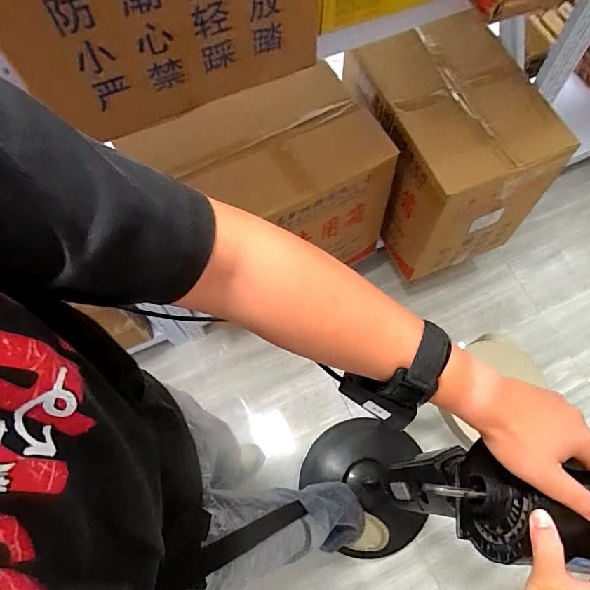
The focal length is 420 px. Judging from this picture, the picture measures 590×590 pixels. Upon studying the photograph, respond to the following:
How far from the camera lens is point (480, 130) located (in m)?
1.098

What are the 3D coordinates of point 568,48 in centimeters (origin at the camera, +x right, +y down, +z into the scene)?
(71.0, -62.8, 112.0)

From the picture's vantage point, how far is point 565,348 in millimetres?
1415

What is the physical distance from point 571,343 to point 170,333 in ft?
4.543

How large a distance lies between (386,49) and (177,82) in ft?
2.853

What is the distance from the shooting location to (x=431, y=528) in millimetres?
1180

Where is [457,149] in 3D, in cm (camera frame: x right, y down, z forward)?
(41.4, -36.1, 109.1)

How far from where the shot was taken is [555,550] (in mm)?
279

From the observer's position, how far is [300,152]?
3.615ft

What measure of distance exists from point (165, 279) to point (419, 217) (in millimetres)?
1079

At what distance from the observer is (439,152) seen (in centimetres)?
108.7

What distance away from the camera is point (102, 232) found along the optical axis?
23.6 cm

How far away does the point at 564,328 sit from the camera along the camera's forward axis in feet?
4.789

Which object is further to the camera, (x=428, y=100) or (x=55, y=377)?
(x=428, y=100)

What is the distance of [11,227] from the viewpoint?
22.0cm

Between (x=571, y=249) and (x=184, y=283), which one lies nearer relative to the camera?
(x=184, y=283)

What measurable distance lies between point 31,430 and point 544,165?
1224 millimetres

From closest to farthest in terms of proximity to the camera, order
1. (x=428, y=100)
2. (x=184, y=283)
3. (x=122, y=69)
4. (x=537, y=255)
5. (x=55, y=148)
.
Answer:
1. (x=55, y=148)
2. (x=184, y=283)
3. (x=122, y=69)
4. (x=428, y=100)
5. (x=537, y=255)

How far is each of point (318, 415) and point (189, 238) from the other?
1183 mm

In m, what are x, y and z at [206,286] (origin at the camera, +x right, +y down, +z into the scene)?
(-0.058, -0.003, 0.292)

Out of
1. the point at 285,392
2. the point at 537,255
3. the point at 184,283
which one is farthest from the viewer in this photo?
the point at 537,255

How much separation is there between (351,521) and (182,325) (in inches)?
31.27

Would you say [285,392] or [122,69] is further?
[285,392]
